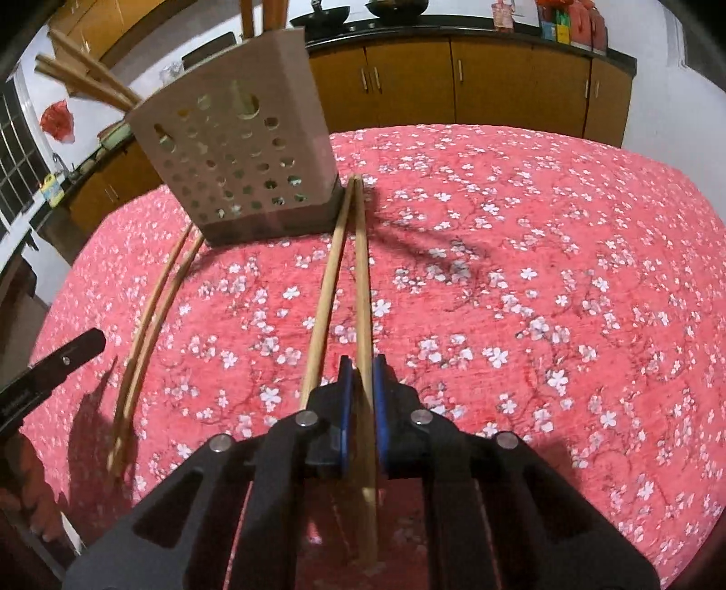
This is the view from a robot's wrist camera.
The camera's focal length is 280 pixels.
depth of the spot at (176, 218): 279 mm
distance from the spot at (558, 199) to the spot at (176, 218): 408 mm
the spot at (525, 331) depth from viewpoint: 126 mm
